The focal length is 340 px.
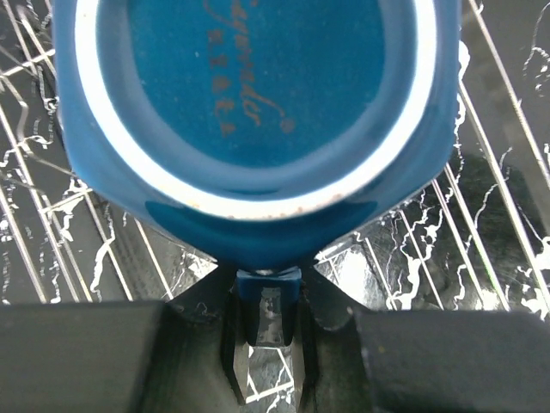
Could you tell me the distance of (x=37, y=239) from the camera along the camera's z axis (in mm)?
287

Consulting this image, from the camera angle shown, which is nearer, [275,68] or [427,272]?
[275,68]

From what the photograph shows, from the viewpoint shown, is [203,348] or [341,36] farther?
[341,36]

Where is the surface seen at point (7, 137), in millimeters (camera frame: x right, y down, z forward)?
(-233, -63, 287)

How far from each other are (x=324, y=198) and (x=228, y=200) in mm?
21

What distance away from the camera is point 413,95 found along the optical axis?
0.242 ft

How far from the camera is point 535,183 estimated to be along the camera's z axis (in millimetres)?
253

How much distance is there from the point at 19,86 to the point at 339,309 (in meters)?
0.34

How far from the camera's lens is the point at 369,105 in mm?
75

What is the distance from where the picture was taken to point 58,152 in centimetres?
28.4

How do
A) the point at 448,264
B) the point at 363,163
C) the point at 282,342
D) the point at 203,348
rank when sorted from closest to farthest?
the point at 203,348 → the point at 363,163 → the point at 282,342 → the point at 448,264

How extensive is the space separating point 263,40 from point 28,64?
0.31m

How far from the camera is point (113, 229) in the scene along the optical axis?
0.28 meters

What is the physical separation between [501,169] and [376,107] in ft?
0.77

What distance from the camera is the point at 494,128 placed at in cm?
25.5

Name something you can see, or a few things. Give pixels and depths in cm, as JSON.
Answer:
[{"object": "dark blue cup", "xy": [258, 103], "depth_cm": 7.5}]

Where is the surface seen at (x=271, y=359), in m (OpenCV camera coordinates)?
(-0.003, 0.122, 0.272)

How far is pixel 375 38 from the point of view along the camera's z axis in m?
0.07
